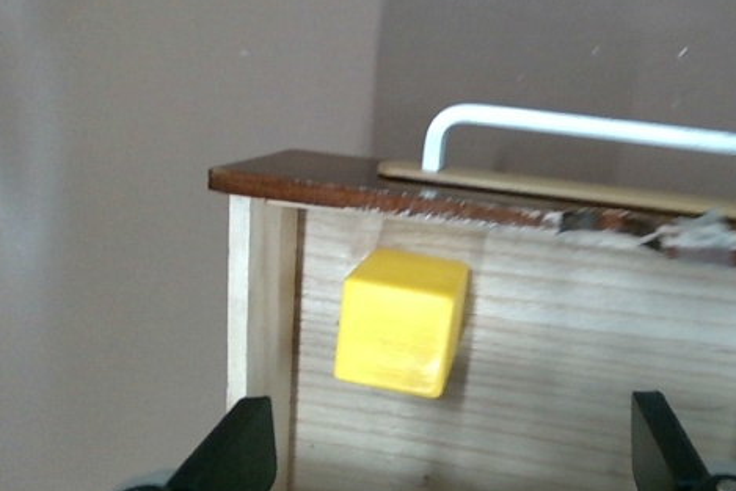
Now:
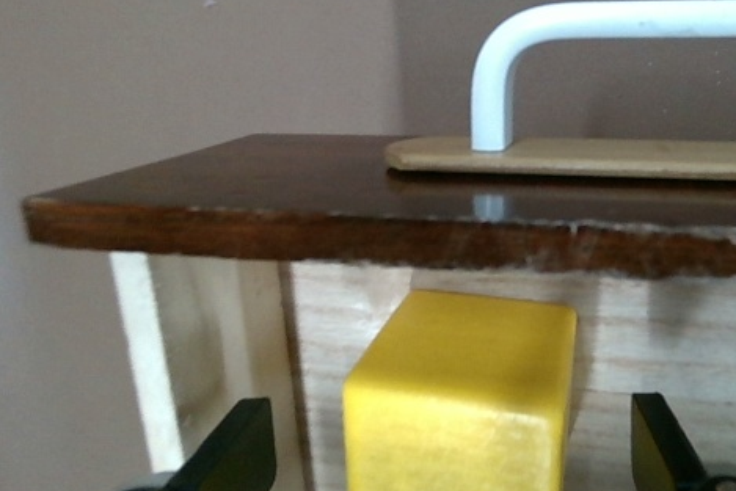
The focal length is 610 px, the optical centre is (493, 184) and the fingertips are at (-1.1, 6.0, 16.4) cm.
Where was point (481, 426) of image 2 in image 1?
[413, 303]
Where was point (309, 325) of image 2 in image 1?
[311, 266]
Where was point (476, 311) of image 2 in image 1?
[414, 259]
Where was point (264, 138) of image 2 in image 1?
[300, 151]
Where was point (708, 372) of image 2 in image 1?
[537, 307]
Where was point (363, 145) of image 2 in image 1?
[361, 161]
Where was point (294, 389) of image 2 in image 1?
[295, 306]
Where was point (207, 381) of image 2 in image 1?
[261, 283]
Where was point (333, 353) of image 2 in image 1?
[323, 284]
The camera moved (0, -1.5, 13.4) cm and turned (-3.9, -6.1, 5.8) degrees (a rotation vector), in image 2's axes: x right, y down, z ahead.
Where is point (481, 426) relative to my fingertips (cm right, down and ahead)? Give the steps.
In image 1: (413, 303)
Lens distortion: small
Without the rotation = (413, 303) rotated by (3.9, 6.1, -5.8) degrees = (489, 264)
Disparity in y = 264 − 426 = -162 px
Pixels from centre = 264 − 184 = 80 px
Depth = (focal length × move down − pixels from centre × move ahead) / disparity = (610 × (-1.5) − 80 × 13.4) / (-162) = (-915 − 1072) / (-162) = -1987 / (-162) = 12.3 cm
Right of the camera = (x − centre x) × depth / focal length = (481 − 493) × 12.3 / 610 = -0.2 cm
Down from the camera = (y − centre y) × depth / focal length = (426 − 184) × 12.3 / 610 = 4.9 cm
Offset = (right, down, depth) − fingertips = (-0.2, 4.9, 12.3) − (-1.1, 6.0, 16.4) = (0.9, -1.1, -4.1) cm
Would the fingertips close on that exact spot? maybe
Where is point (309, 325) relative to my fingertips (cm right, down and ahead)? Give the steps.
In image 1: (311, 266)
Lens distortion: small
Without the rotation = (311, 266) rotated by (3.9, 6.1, -5.8) degrees = (388, 237)
Disparity in y = 237 − 325 = -88 px
Pixels from centre = 237 − 184 = 53 px
Depth = (focal length × move down − pixels from centre × move ahead) / disparity = (610 × (-1.5) − 53 × 13.4) / (-88) = (-915 − 710.2) / (-88) = -1625.2 / (-88) = 18.5 cm
Right of the camera = (x − centre x) × depth / focal length = (309 − 493) × 18.5 / 610 = -5.6 cm
Down from the camera = (y − centre y) × depth / focal length = (325 − 184) × 18.5 / 610 = 4.3 cm
Offset = (right, down, depth) − fingertips = (-5.6, 4.3, 18.5) − (-1.1, 6.0, 16.4) = (-4.5, -1.7, 2.1) cm
Would the fingertips close on that exact spot? no
